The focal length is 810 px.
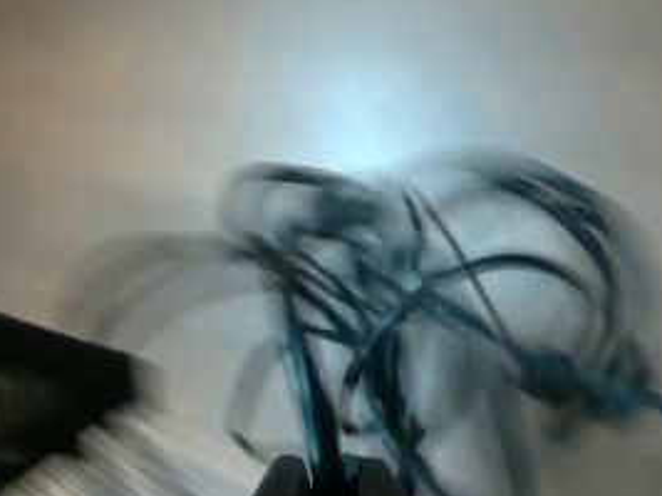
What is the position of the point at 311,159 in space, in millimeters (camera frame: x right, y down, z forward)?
(-11, -50, 452)

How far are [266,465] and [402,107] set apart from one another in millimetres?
202

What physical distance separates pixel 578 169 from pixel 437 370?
114 mm

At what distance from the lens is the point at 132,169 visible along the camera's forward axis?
1.757ft

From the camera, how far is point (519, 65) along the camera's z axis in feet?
1.28

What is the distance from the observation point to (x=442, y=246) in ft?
1.30

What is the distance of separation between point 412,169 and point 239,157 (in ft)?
0.40

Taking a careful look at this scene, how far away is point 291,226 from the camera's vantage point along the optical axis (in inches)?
17.72

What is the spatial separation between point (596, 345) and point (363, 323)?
0.11m

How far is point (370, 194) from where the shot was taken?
42.6 centimetres

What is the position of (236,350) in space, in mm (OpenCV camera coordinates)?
(-53, 57, 456)

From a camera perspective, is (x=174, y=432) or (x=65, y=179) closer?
(x=174, y=432)

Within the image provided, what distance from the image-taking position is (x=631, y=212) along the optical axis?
1.143ft

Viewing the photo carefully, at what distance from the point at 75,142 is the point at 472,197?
317 mm

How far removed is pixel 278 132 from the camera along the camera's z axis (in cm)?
47.0

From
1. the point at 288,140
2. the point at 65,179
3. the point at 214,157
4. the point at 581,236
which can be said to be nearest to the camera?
the point at 581,236

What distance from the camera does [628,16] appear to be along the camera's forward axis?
365mm

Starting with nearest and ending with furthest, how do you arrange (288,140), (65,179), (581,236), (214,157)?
(581,236)
(288,140)
(214,157)
(65,179)

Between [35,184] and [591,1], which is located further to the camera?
[35,184]

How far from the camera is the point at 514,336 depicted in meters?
0.37

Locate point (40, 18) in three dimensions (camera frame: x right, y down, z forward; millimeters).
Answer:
(-234, -185, 637)

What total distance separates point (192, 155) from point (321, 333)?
15.8 cm

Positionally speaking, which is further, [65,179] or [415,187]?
[65,179]
